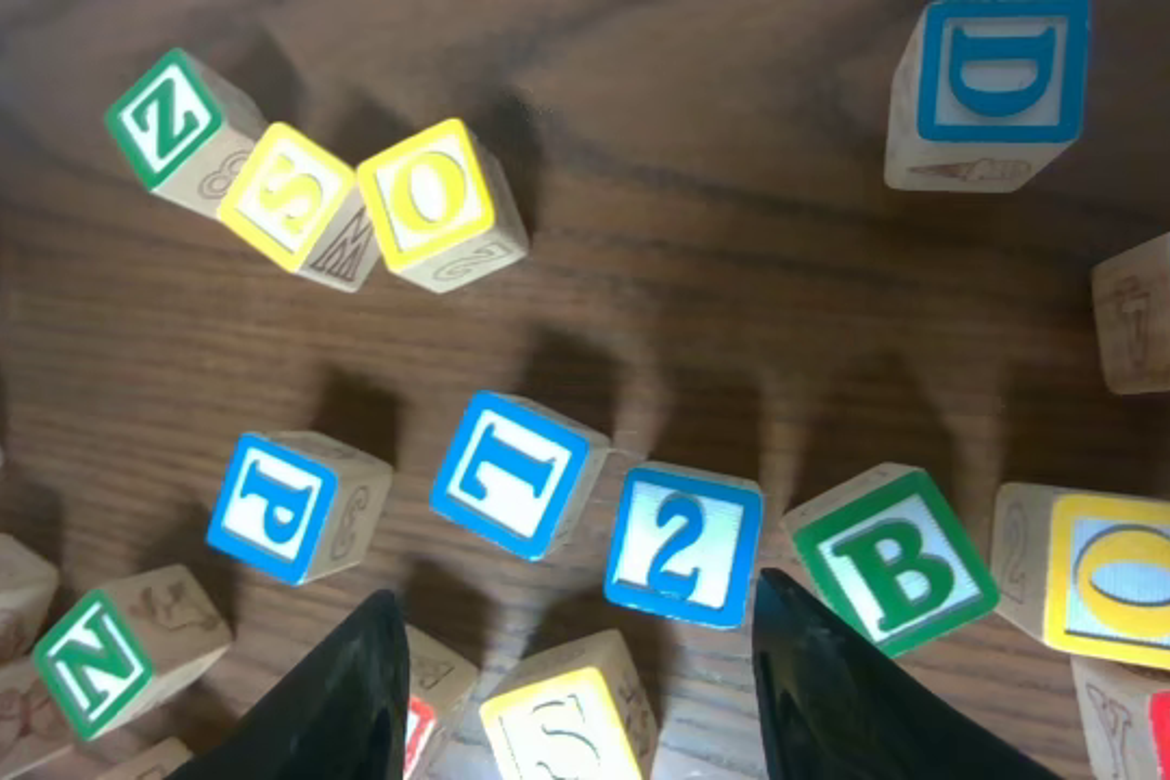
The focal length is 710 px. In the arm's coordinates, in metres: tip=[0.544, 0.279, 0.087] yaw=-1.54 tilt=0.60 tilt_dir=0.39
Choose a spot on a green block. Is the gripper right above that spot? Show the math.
Green block: at (887, 553)
Spot straight below the gripper: (625, 582)
Gap right in the image: about 0.053 m
Gap up in the image: about 0.007 m
Image right, in the arm's axes = (cos(yaw), sin(yaw)) = (cos(-1.54), sin(-1.54)) = (0.031, -1.000)
Image up, in the arm's axes = (-sin(yaw), cos(yaw)) = (1.000, 0.031)
Move = gap right * image right + gap up * image up = 0.053 * (0.031, -1.000) + 0.007 * (1.000, 0.031) = (0.009, -0.053) m
New position = tip + move = (0.544, 0.279) + (0.009, -0.053) = (0.553, 0.226) m
Length of the move = sqrt(0.009^2 + (-0.053)^2) = 0.054 m
Lined up (within 0.02 m)? 0.054 >= 0.02, so no
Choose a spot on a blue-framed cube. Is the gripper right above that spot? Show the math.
Blue-framed cube: at (527, 456)
Spot straight below the gripper: (625, 582)
Gap right in the image: about -0.021 m
Gap up in the image: about 0.027 m
Image right, in the arm's axes = (cos(yaw), sin(yaw)) = (cos(-1.54), sin(-1.54)) = (0.031, -1.000)
Image up, in the arm's axes = (-sin(yaw), cos(yaw)) = (1.000, 0.031)
Move = gap right * image right + gap up * image up = -0.021 * (0.031, -1.000) + 0.027 * (1.000, 0.031) = (0.026, 0.022) m
New position = tip + move = (0.544, 0.279) + (0.026, 0.022) = (0.570, 0.301) m
Length of the move = sqrt(0.026^2 + 0.022^2) = 0.034 m
Lined up (within 0.02 m)? 0.034 >= 0.02, so no
